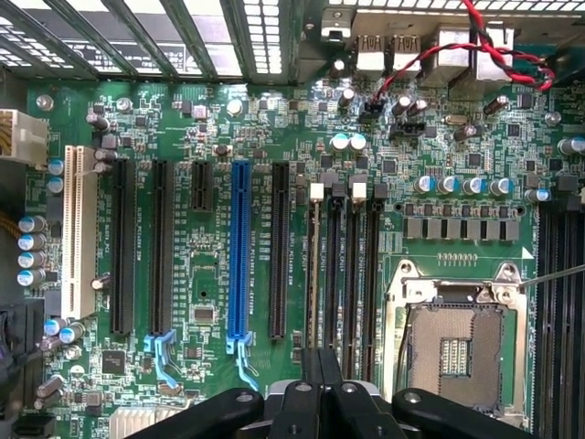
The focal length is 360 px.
Give me the depth of the surface at (547, 155).

194 millimeters.

need distance the surface at (124, 124) to the empty processor socket seen at (455, 352)

216 millimeters.

Camera-to-empty processor socket seen at (455, 352) range?

193 millimeters.

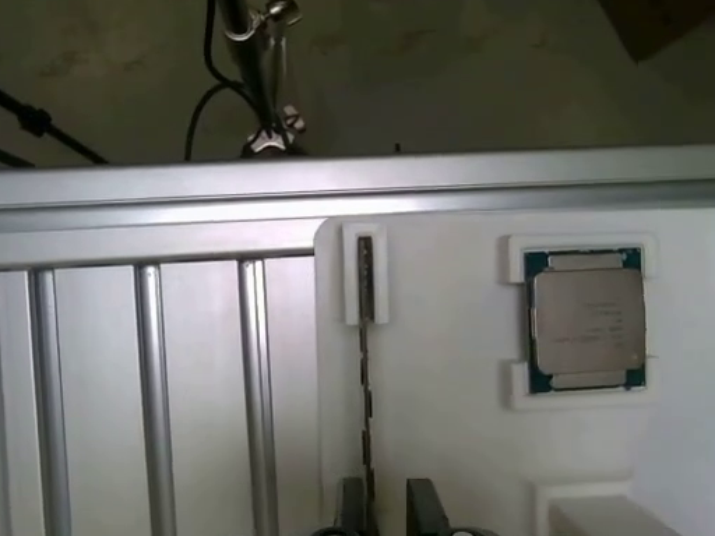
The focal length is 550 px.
Give me the depth of the white holder seen at (460, 430).

209 millimeters.

need distance the processor seen at (585, 318) to the white holder seen at (460, 430)

63 millimeters.

Camera-to-surface at (460, 304) range?

211 millimeters.

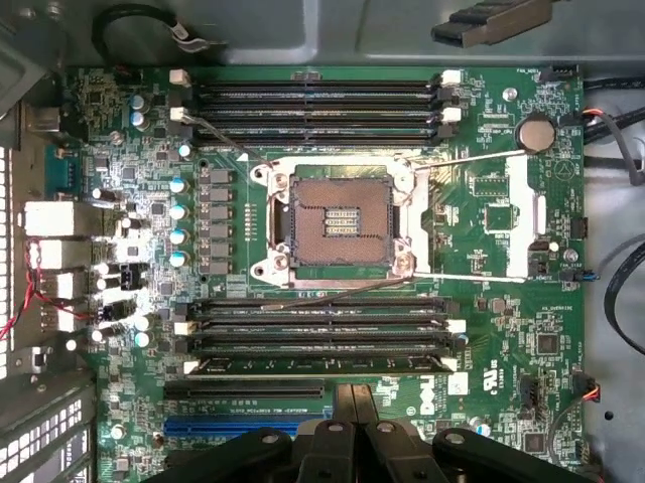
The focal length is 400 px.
Give me the depth of the ram seen at (320, 364).

224 millimeters.

need distance the open processor socket seen at (340, 219) to the ram seen at (320, 364)

83 millimeters.

Camera-to-open processor socket seen at (340, 219) range?

230 millimeters.

